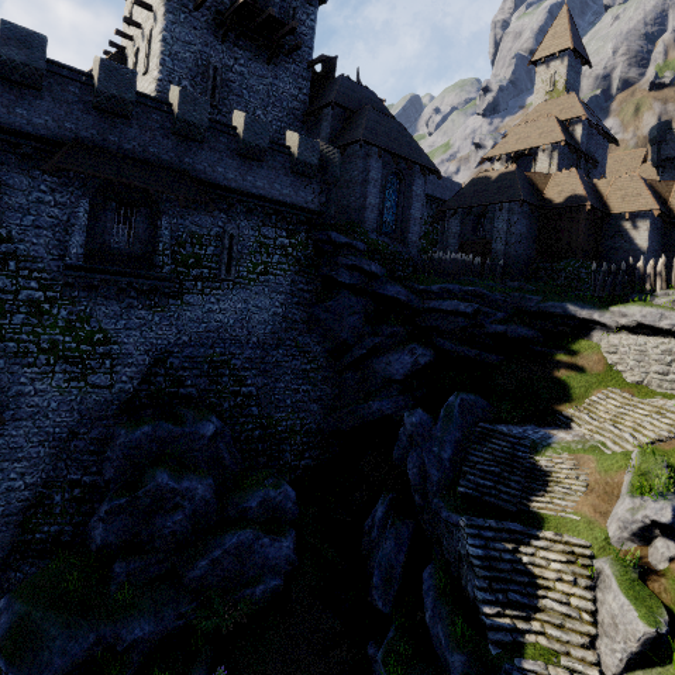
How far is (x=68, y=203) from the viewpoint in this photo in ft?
54.4

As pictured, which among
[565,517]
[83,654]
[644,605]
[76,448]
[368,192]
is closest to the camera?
[644,605]

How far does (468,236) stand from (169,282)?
2306 centimetres

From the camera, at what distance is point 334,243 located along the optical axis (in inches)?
934

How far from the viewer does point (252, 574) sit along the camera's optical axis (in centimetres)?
1721

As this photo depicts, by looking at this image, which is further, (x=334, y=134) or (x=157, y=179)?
(x=334, y=134)

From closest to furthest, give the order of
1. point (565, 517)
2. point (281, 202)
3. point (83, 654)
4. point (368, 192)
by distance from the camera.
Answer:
point (83, 654), point (565, 517), point (281, 202), point (368, 192)

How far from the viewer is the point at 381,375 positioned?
24.4 meters

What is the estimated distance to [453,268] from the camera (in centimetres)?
2883

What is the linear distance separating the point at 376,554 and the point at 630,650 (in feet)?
30.3

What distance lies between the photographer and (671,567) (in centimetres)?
1407

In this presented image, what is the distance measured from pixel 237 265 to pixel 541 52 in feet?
130

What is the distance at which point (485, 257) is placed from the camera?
3246 centimetres

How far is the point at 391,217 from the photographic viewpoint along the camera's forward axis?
27.8 m

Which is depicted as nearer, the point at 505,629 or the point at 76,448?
the point at 505,629

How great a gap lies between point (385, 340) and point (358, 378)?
256 cm

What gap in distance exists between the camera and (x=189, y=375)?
2007cm

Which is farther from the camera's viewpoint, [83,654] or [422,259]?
[422,259]

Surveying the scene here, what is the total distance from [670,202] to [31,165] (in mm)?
38391

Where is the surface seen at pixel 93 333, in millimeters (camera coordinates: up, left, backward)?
(229, 9713, -17734)

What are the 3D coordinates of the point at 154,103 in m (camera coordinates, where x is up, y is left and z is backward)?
(9.61, 7.50, -17.64)

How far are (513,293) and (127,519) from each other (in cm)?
2241

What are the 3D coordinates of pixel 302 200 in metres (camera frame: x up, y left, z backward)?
(7.11, 1.83, -22.73)
